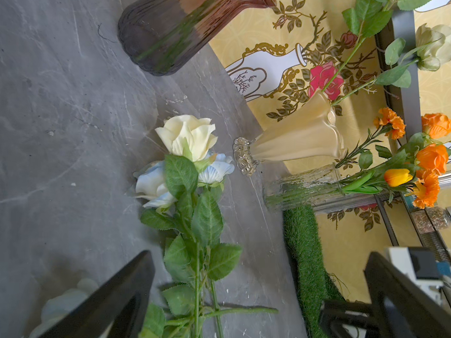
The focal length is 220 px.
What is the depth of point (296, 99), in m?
0.688
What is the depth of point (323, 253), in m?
0.897
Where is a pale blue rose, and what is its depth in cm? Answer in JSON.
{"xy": [221, 167], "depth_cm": 33.5}
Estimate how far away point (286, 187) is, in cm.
55.5
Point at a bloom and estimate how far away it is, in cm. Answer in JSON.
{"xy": [184, 131], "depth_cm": 27.2}
